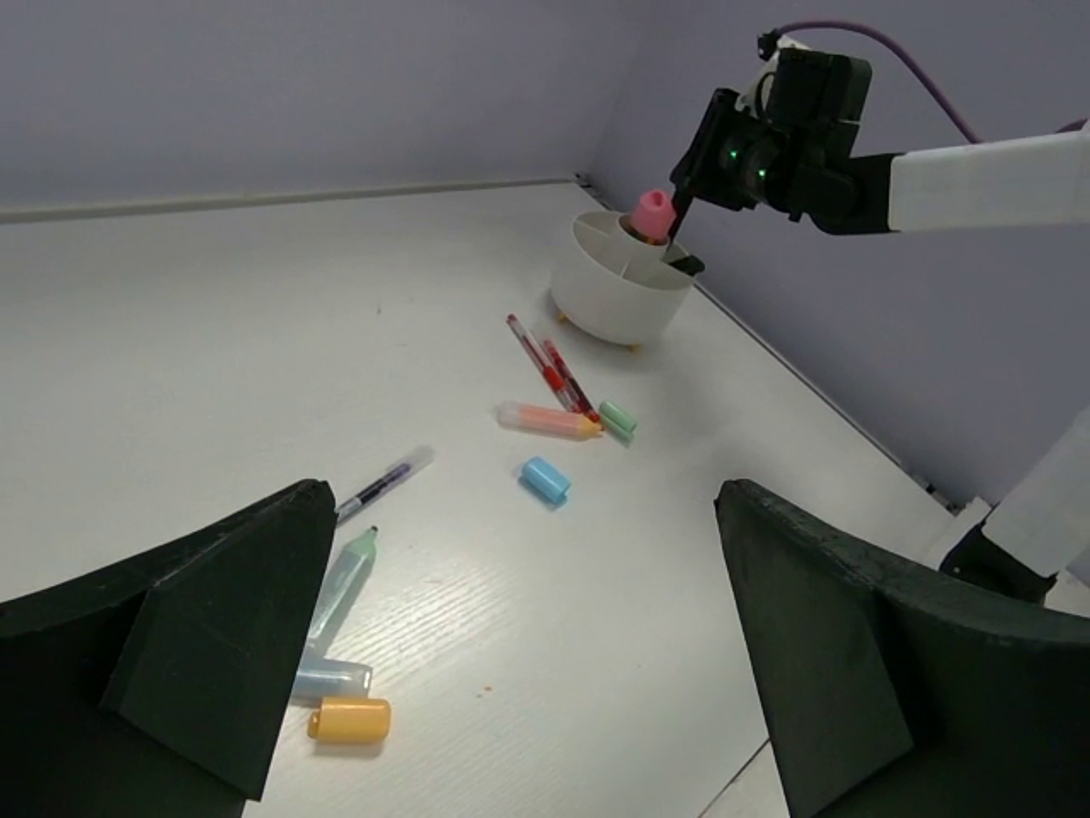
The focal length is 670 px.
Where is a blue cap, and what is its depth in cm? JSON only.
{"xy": [542, 478], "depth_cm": 56.1}
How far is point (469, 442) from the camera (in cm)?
57.9
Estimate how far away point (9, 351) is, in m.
0.481
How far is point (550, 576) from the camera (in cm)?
51.3
